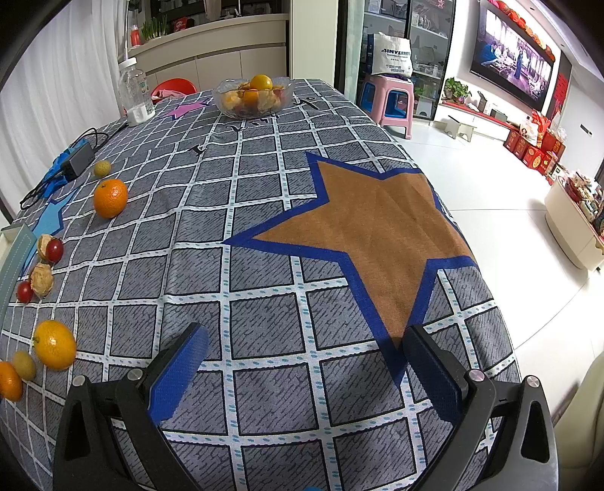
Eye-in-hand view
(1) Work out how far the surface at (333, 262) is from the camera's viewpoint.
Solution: 13.6 cm
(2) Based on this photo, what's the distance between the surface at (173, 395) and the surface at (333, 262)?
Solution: 10.8 cm
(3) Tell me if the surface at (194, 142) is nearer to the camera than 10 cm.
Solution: no
